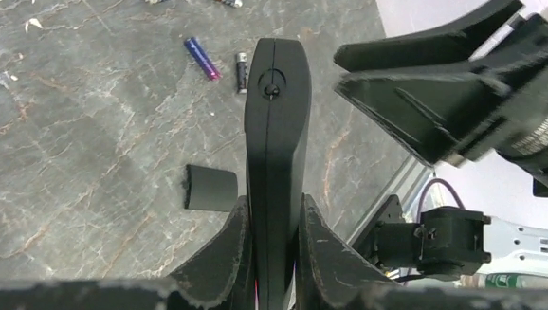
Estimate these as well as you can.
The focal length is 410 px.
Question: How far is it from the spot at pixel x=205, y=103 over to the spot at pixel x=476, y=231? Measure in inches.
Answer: 14.0 inches

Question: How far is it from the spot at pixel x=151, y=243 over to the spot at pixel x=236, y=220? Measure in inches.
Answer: 9.1 inches

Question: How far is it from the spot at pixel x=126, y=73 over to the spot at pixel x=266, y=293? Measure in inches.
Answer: 10.0 inches

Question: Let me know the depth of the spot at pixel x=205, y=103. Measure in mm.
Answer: 382 millimeters

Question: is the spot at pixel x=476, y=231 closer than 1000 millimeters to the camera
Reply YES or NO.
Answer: YES

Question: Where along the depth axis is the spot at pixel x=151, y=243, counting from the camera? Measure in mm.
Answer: 322 millimeters

